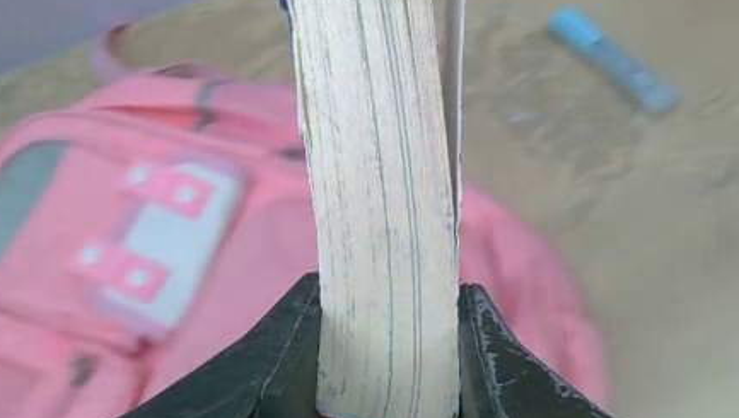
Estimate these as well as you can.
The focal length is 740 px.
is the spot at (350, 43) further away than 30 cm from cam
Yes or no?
No.
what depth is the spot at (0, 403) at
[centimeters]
43.7 cm.
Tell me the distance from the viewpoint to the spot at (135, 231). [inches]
18.6 in.
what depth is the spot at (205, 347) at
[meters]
0.433 m.
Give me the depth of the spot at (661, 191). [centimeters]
48.7 cm.
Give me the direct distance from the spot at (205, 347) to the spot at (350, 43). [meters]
0.342 m.
